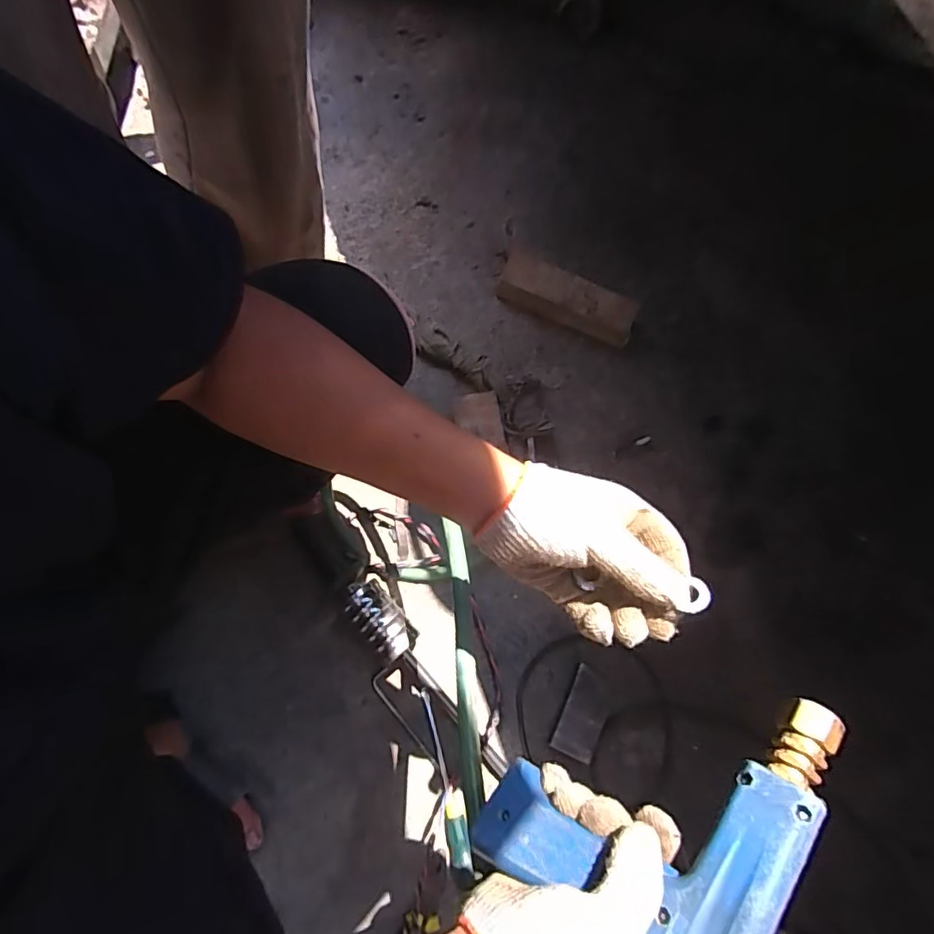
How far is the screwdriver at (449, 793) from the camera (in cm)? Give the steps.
Edges: (428, 694), (450, 869)
Physical span parallel to the image plane ≈ 23.2 cm
Span in the image = sqrt((450 - 428)^2 + (869 - 694)^2) = 176 px
Focal length ≈ 540 px
Distance = focal length * physical span / span in the image = 540 * 23.2 / 176 = 71.2 cm
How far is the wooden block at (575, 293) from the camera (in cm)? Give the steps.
Edges: (500, 270), (631, 330)
Physical span parallel to the image plane ≈ 23.3 cm
Span in the image = sqrt((631 - 500)^2 + (330 - 270)^2) = 144 px
Distance = focal length * physical span / span in the image = 540 * 23.3 / 144 = 87.4 cm
